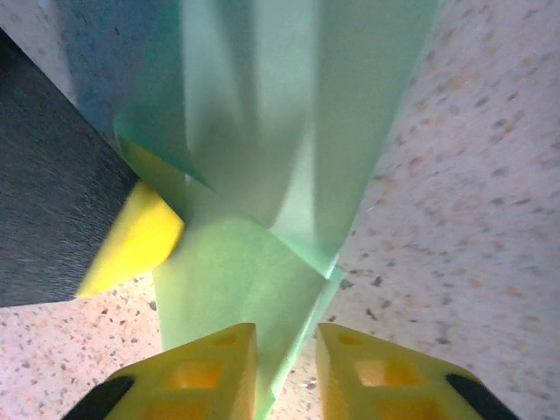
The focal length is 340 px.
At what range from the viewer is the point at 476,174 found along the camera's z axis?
9.6 cm

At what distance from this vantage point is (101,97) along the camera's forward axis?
135mm

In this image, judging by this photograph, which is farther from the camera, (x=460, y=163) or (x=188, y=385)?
(x=460, y=163)

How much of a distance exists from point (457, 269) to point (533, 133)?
4.2 cm

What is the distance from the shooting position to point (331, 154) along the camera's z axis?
0.355 feet

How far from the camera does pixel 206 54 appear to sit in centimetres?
12.2

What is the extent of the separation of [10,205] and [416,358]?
8.9cm

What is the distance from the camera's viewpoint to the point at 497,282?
0.094 meters

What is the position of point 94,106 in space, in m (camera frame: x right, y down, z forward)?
(-0.075, -0.043, 0.136)

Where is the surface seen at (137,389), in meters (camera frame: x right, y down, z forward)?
(-0.025, 0.031, 0.060)

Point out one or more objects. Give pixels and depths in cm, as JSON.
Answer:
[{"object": "paper", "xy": [262, 113], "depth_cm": 11.5}]

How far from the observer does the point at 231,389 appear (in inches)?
2.39

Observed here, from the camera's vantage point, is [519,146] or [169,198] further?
[169,198]

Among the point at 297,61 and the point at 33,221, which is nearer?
the point at 33,221

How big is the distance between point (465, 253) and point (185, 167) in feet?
0.311

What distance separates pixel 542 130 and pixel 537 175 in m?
0.012

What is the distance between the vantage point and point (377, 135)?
0.104 meters

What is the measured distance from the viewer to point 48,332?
0.141 metres
